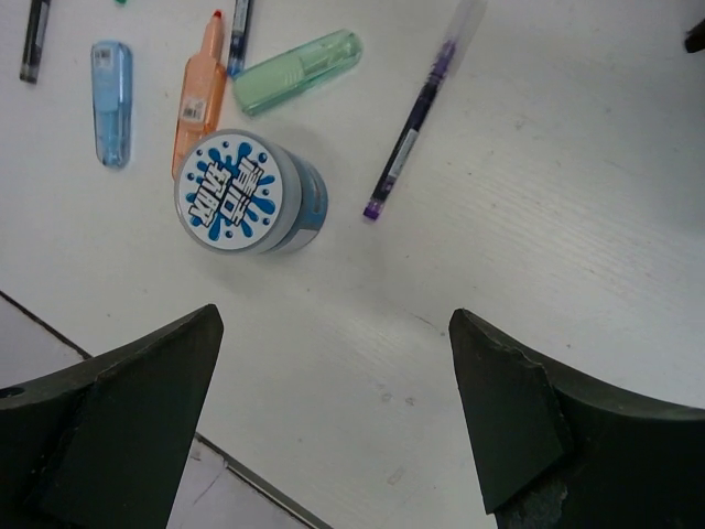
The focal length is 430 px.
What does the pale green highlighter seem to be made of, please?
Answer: It seems to be made of plastic.
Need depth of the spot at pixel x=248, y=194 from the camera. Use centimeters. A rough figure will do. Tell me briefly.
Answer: 22 cm from the camera.
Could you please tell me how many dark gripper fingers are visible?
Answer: Two gripper fingers.
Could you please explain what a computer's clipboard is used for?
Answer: It temporarily holds copied or cut data so that it can be pasted somewhere else.
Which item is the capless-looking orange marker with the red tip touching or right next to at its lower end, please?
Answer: It is right next to the round container with the blue splash design on its lid.
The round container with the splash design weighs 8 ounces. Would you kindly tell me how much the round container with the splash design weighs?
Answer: The round container weighs 8 ounces.
